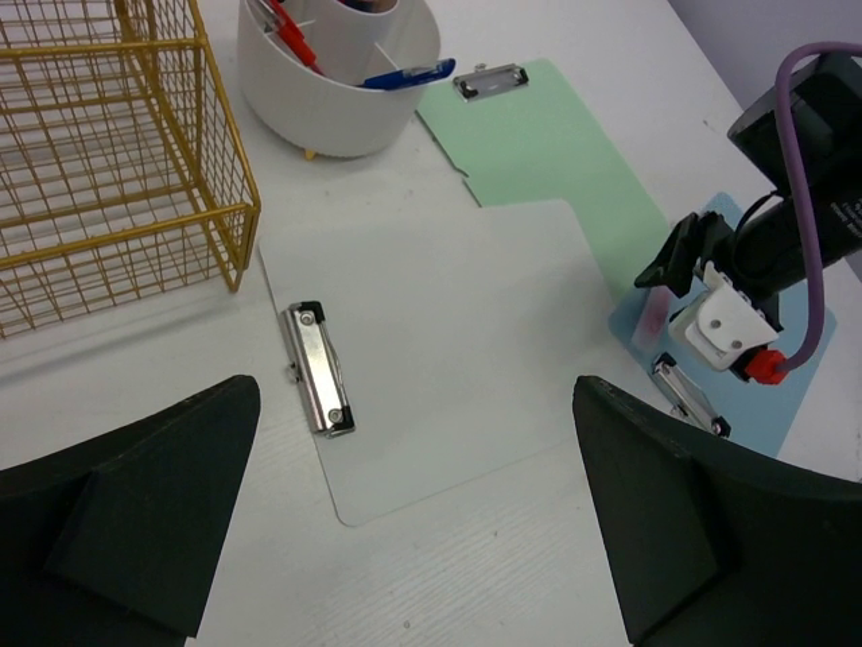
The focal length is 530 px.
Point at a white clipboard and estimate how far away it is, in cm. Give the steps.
Location: (465, 316)
Edges: (418, 218), (492, 469)
Size in pixels = sqrt((492 - 418)**2 + (469 - 218)**2) = 262 px
Physical size ~ 21.6 cm
Distance = focal length * physical size / size in pixels = 530 * 21.6 / 262 = 43.7 cm
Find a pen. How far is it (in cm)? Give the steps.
Location: (411, 77)
Edges: (364, 88), (455, 66)
Size in pixels = sqrt((455 - 364)**2 + (88 - 66)**2) = 94 px
Physical size ~ 6.7 cm
Distance = focal length * physical size / size in pixels = 530 * 6.7 / 94 = 37.8 cm
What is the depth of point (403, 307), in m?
0.416
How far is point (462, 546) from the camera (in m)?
0.364
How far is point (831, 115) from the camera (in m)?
0.311
